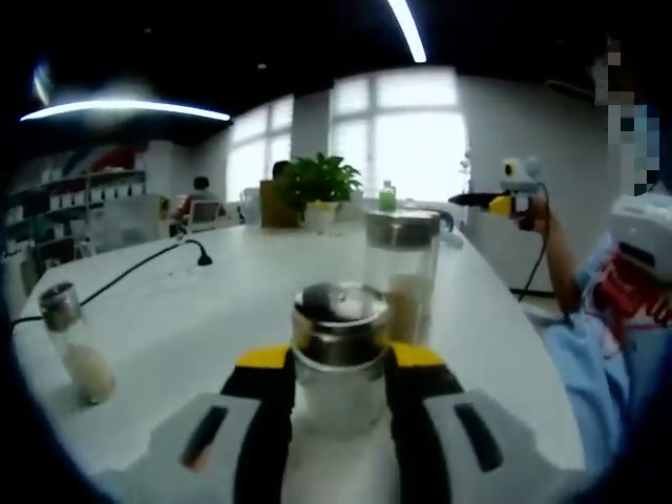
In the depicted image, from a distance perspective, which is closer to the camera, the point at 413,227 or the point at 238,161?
the point at 413,227

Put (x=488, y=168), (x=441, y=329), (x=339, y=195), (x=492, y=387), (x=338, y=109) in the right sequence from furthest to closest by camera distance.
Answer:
(x=338, y=109)
(x=488, y=168)
(x=339, y=195)
(x=441, y=329)
(x=492, y=387)

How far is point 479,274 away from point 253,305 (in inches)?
16.39

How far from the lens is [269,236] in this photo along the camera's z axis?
2.722ft

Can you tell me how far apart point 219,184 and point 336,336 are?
4.68 m

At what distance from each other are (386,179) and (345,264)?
87.56 inches

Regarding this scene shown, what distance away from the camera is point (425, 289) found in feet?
0.61

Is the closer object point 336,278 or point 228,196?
point 336,278

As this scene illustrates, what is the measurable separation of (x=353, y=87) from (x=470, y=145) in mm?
1679

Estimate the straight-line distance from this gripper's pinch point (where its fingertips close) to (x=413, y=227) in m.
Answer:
0.09

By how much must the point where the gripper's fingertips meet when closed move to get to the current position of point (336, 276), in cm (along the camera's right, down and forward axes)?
(-0.7, -0.3, 26.0)

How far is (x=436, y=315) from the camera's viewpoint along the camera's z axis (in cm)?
24.2

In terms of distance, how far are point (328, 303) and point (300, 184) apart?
920mm

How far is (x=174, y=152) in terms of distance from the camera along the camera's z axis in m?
3.53

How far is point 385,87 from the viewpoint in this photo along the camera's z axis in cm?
217.8

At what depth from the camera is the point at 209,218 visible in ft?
7.48

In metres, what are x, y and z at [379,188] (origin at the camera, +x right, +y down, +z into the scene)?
(0.443, -0.723, 2.513)

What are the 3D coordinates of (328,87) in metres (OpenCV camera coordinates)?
(-0.196, -2.248, 2.448)

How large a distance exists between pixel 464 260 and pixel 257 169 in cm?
358.3

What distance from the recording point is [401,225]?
0.519ft

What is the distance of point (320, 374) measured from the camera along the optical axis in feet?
0.30

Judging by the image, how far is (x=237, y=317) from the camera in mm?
230

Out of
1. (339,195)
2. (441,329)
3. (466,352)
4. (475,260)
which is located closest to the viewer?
(466,352)

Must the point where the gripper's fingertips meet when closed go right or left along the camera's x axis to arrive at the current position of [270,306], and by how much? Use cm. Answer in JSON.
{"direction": "left", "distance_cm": 9.0}

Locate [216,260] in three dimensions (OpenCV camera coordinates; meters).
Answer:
(-0.302, 0.028, 0.468)

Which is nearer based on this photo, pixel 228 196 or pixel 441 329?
pixel 441 329

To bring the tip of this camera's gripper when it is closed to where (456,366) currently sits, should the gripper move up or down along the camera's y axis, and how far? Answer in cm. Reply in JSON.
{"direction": "down", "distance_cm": 5.1}
